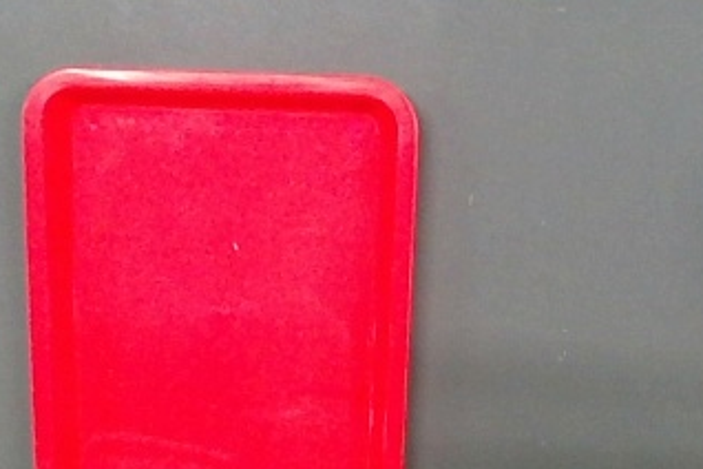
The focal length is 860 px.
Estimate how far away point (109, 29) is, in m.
0.59
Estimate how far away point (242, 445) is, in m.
0.64
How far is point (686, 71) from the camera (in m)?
0.59
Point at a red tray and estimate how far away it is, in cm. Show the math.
Pixel: (217, 301)
Opposite edges: (28, 301), (411, 312)
Apparent span = sqrt((411 - 28)**2 + (312 - 301)**2) = 383 px
True span ~ 27.0 cm
Distance from the camera = focal length * true span / apparent span = 860 * 27.0 / 383 = 60.6 cm
